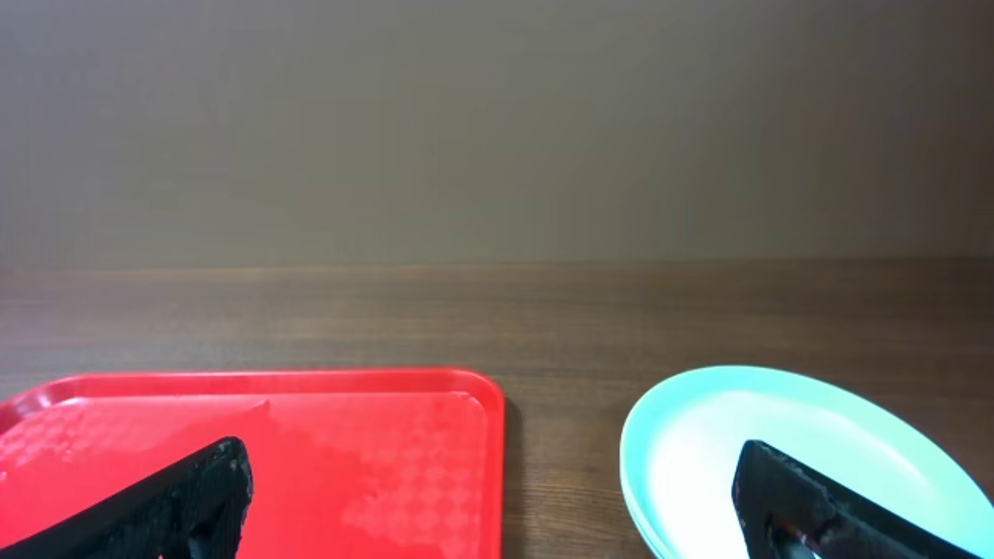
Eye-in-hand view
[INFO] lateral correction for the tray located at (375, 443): left
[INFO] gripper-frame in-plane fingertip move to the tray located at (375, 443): 3 in to the left / 7 in down
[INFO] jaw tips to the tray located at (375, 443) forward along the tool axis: 8 in
